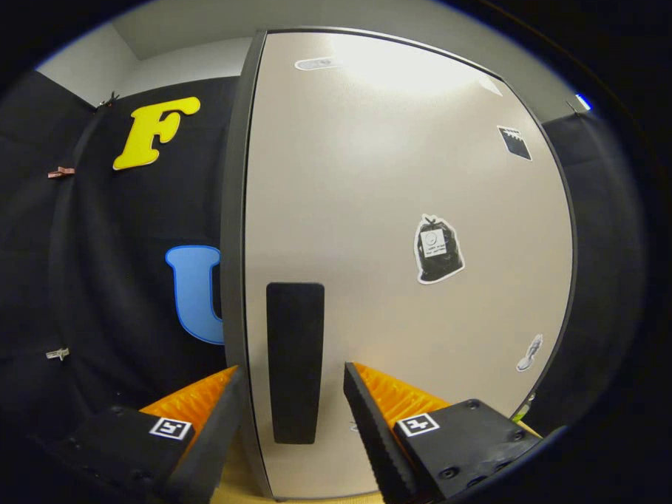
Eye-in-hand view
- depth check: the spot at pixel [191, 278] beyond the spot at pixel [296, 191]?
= yes
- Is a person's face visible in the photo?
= No, none is visible.
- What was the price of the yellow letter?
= The price of the yellow letter cannot be determined from the photo.
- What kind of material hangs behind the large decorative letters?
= Black cloth
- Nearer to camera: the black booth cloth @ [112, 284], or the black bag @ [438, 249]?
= black bag
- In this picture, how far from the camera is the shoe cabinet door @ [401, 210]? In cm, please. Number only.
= 16.7
